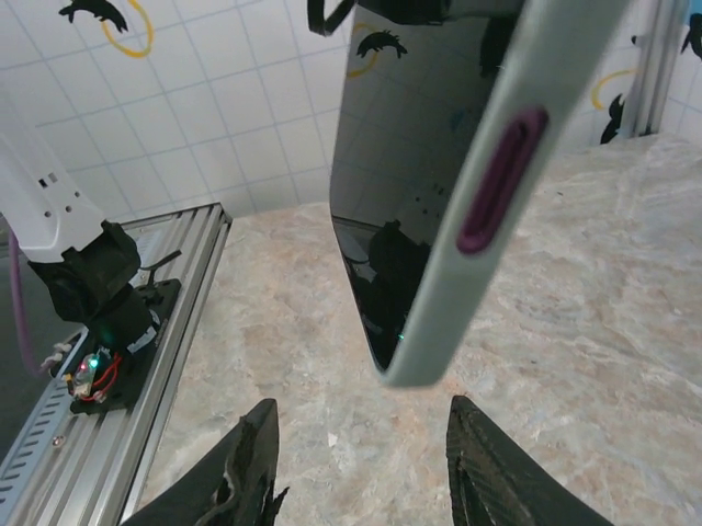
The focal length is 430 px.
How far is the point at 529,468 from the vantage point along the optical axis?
0.206ft

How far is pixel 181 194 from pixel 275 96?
0.242 m

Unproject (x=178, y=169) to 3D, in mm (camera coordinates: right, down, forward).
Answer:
(-297, -159, 719)

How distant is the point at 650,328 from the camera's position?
1.264ft

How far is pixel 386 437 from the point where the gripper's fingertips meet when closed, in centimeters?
28.1

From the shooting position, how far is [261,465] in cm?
7.8

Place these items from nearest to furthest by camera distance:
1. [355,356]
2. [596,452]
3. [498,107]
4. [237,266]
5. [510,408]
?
[498,107], [596,452], [510,408], [355,356], [237,266]

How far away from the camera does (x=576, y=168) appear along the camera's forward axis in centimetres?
62.7

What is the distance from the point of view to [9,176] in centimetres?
35.1

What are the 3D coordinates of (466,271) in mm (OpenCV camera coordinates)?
(16, 1, 62)

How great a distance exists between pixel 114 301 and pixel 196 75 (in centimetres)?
36.8

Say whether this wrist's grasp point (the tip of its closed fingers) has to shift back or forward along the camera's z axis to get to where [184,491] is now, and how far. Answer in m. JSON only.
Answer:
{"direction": "back", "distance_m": 0.037}

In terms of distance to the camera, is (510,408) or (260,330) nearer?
(510,408)

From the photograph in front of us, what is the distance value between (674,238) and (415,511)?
0.407 m

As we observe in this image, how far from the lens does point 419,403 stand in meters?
0.371

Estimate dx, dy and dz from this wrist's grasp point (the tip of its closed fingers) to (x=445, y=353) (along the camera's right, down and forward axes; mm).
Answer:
(14, -19, -19)

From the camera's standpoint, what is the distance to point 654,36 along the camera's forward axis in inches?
24.55

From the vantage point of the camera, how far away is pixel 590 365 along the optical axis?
367 mm

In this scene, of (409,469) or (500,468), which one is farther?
(409,469)

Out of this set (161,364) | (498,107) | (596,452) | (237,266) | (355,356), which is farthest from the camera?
(237,266)

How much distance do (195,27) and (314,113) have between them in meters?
0.201

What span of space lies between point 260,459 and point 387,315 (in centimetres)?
3.5

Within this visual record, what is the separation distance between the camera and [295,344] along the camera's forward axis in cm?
45.6

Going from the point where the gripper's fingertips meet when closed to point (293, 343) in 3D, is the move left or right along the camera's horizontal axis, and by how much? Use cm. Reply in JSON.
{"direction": "left", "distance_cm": 6.8}

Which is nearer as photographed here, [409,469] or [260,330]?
[409,469]

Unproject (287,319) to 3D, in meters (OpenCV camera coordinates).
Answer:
(-0.077, 0.064, 0.490)

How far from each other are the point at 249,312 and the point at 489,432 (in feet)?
1.521
